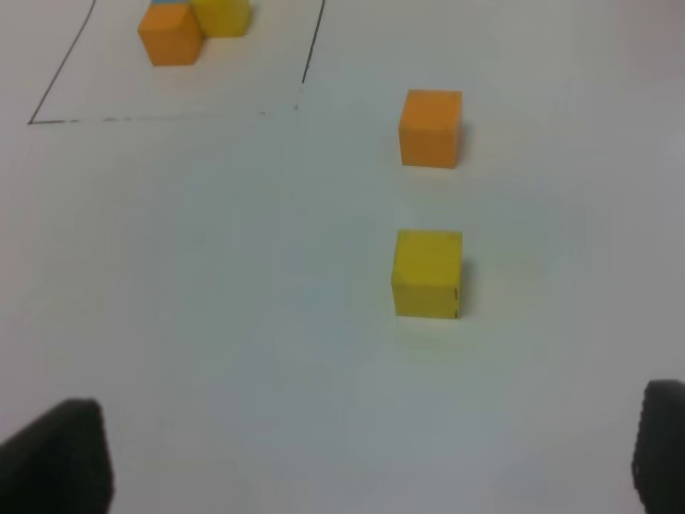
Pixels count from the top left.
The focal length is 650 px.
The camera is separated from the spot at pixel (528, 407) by 0.37 metres.
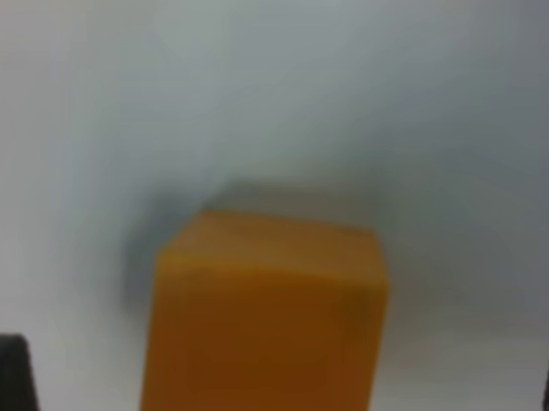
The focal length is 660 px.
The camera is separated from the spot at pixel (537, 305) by 0.14 metres.
